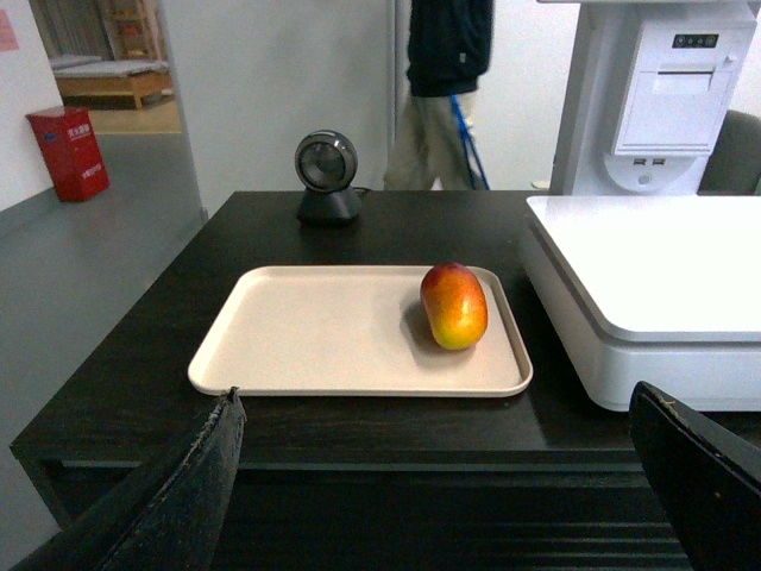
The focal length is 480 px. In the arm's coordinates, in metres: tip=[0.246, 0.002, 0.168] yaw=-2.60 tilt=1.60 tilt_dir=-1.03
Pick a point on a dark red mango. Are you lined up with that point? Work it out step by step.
Dark red mango: at (452, 305)
Where the gripper would land if lowered vertically: below the image
Gap right in the image ≈ 0.049 m
Gap up in the image ≈ 0.305 m
Image right, in the arm's axes = (cos(yaw), sin(yaw)) = (cos(-2.60), sin(-2.60)) = (-0.857, -0.516)
Image up, in the arm's axes = (-sin(yaw), cos(yaw)) = (0.516, -0.857)
Move = gap right × image right + gap up × image up = 0.049 × (-0.857, -0.516) + 0.305 × (0.516, -0.857) = (0.115, -0.287) m
New position = tip + move = (0.246, 0.002) + (0.115, -0.287) = (0.361, -0.285) m
Length of the move = √(0.115² + (-0.287)²) = 0.309 m
Lined up (within 0.02 m)? 0.309 ≥ 0.02, so no
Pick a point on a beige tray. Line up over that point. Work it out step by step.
Beige tray: at (310, 334)
Where the gripper would land if lowered vertically: below the image
Gap right in the image ≈ -0.088 m
Gap up in the image ≈ 0.331 m
Image right, in the arm's axes = (cos(yaw), sin(yaw)) = (cos(-2.60), sin(-2.60)) = (-0.857, -0.516)
Image up, in the arm's axes = (-sin(yaw), cos(yaw)) = (0.516, -0.857)
Move = gap right × image right + gap up × image up = -0.088 × (-0.857, -0.516) + 0.331 × (0.516, -0.857) = (0.246, -0.238) m
New position = tip + move = (0.246, 0.002) + (0.246, -0.238) = (0.492, -0.236) m
Length of the move = √(0.246² + (-0.238)²) = 0.342 m
Lined up before moving (within 0.02 m)? 0.342 ≥ 0.02, so no
